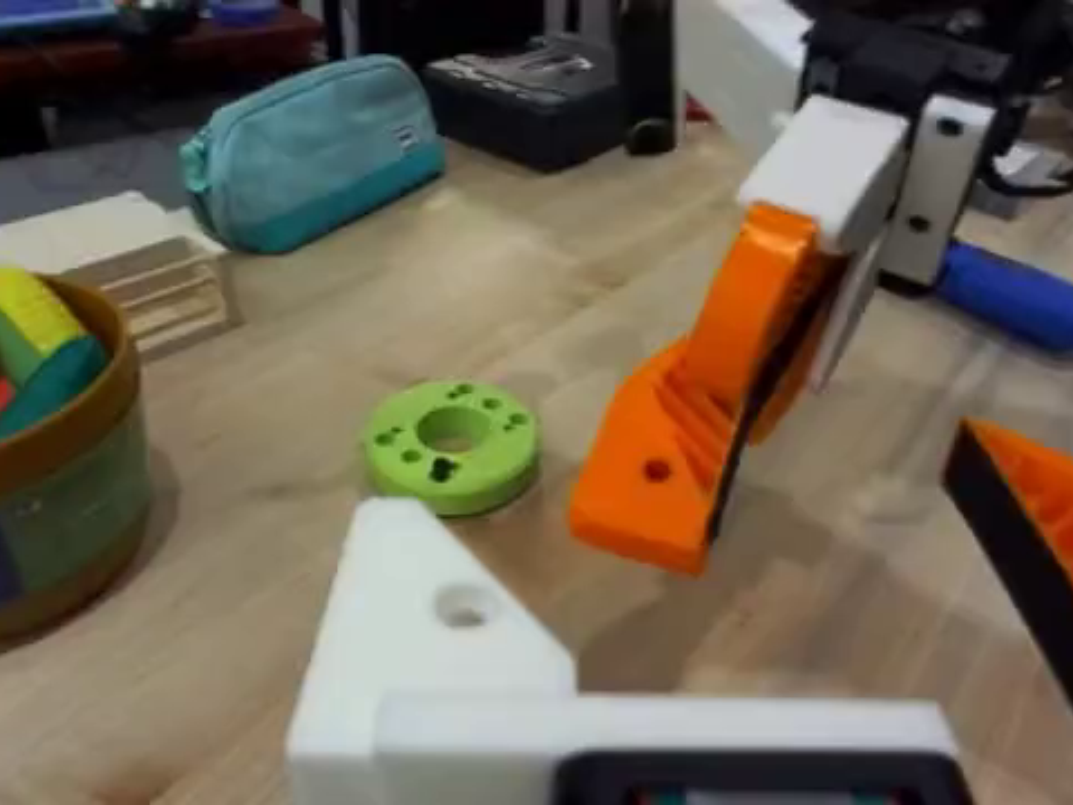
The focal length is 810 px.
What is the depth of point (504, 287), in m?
0.573
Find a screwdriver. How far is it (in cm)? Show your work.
Position in the image: (1018, 298)
Edge pixels: (1021, 336), (1047, 274)
Size in the image = sqrt((1047 - 1021)^2 + (336 - 274)^2) = 67 px
Actual size ≈ 4.5 cm
Distance = focal length * actual size / size in the image = 810 * 4.5 / 67 = 54.4 cm
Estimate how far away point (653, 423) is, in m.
0.225
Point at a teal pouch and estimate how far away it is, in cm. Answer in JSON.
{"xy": [323, 146], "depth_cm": 60.3}
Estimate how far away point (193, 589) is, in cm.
34.9
